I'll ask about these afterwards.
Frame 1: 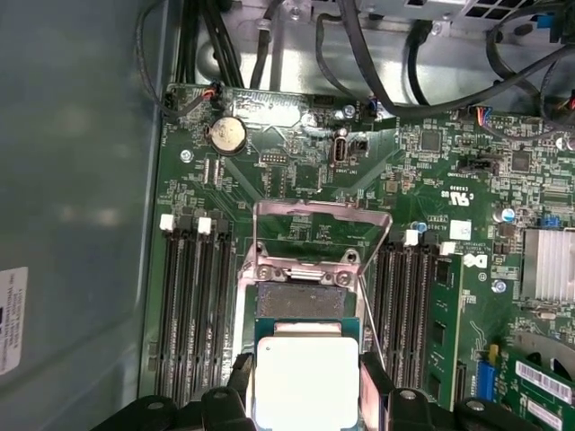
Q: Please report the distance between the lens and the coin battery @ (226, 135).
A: 207 millimeters.
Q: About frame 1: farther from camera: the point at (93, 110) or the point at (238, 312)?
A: The point at (238, 312).
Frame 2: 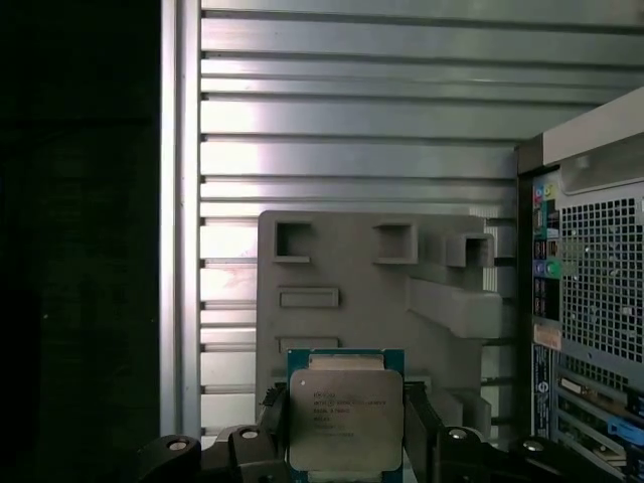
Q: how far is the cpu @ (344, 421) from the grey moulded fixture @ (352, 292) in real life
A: 233 millimeters.
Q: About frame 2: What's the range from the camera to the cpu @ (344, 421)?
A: 148 millimeters.
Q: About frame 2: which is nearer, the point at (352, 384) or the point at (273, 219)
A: The point at (352, 384).
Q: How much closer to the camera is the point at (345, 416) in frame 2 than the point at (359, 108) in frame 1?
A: 69 millimeters.
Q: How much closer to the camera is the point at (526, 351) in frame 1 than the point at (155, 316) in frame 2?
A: 991 millimeters.
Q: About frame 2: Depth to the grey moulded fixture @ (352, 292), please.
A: 379 millimeters.
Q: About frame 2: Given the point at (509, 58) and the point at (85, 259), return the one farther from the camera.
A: The point at (85, 259).
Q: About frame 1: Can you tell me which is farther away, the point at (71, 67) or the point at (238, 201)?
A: The point at (238, 201).
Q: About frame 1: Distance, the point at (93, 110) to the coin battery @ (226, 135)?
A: 82 millimeters.
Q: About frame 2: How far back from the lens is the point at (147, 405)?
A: 1177 millimeters.
